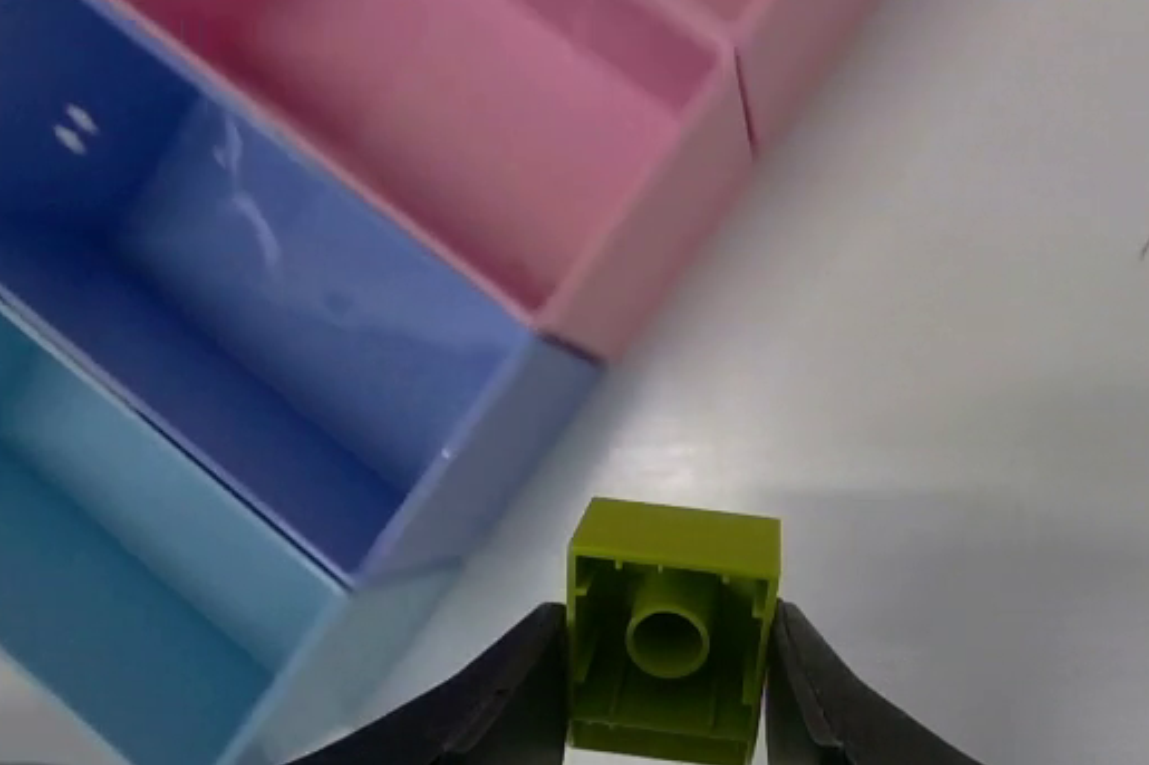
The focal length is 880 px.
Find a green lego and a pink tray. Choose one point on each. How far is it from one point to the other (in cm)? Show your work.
Green lego: pixel (672, 587), depth ≈ 13.5 cm
Pink tray: pixel (554, 130), depth ≈ 26.0 cm
Gap across the image ≈ 13.2 cm
Depth gap = 26.0 − 13.5 = 12.5 cm
Distance = √(gap across the image² + depth gap²) = √(13.2² + 12.5²) = 18.2 cm
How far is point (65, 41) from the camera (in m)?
0.23
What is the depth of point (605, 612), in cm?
14.9
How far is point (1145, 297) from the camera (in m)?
0.24
